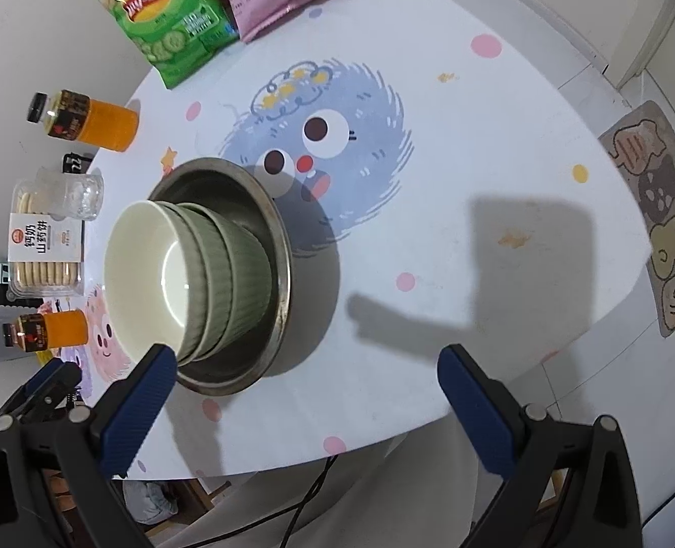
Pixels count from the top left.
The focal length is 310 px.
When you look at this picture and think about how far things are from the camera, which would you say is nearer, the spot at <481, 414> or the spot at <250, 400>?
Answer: Out of the spot at <481, 414> and the spot at <250, 400>, closest to the camera is the spot at <481, 414>.
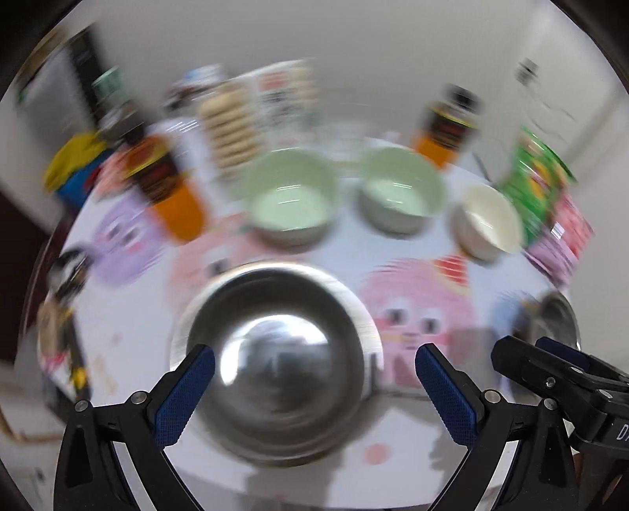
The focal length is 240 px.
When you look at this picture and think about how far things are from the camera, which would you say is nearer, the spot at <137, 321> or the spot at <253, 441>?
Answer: Out of the spot at <137, 321> and the spot at <253, 441>, closest to the camera is the spot at <253, 441>.
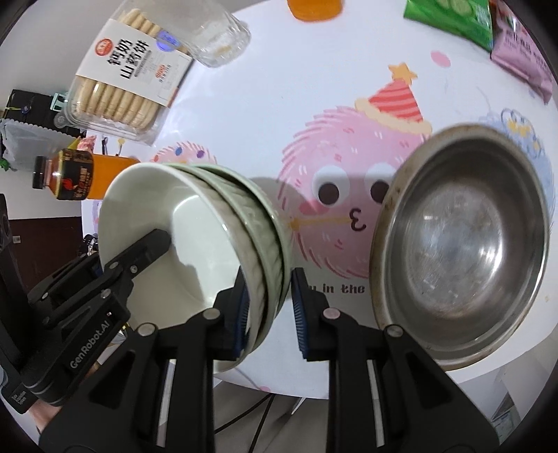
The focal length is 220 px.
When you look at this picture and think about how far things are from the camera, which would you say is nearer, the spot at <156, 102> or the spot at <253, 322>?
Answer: Out of the spot at <156, 102> and the spot at <253, 322>, closest to the camera is the spot at <253, 322>.
